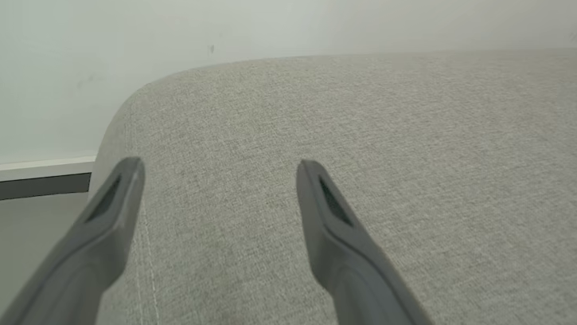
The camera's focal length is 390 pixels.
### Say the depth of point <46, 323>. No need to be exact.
Measured from the camera, point <46, 323> is 6 cm away.

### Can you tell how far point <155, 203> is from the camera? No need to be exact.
The distance from the camera to point <155, 203> comes out to 20 cm.

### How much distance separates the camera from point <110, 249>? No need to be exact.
Point <110, 249> has a depth from the camera of 8 cm.

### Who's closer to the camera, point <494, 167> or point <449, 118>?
Looking at point <494, 167> and point <449, 118>, what sits nearer the lens is point <494, 167>.

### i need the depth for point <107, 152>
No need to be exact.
The range from the camera to point <107, 152> is 26 cm.

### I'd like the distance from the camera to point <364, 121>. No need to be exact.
The camera sees point <364, 121> at a depth of 25 cm.

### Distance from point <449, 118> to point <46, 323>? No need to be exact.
Point <46, 323> and point <449, 118> sit about 25 cm from each other.

